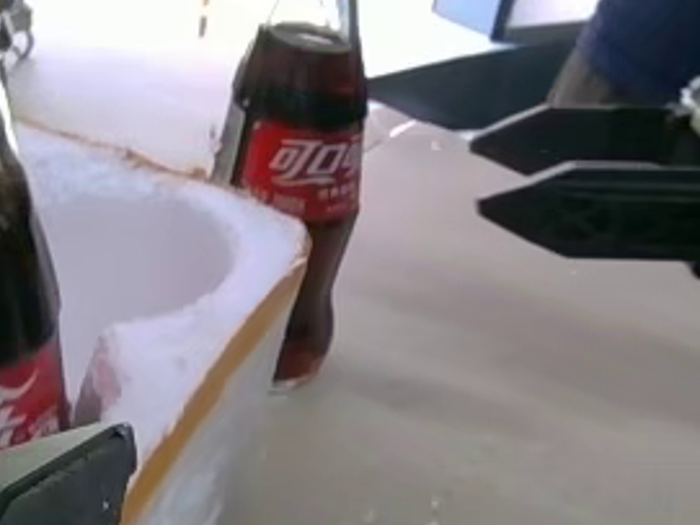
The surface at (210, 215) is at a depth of 0.31 m.
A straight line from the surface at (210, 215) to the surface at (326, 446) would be 0.12 m long.
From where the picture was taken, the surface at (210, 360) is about 0.24 m away.
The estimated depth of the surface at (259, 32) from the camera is 0.38 m.
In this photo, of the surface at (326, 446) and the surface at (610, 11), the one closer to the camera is the surface at (326, 446).
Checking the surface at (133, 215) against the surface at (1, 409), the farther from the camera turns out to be the surface at (133, 215).
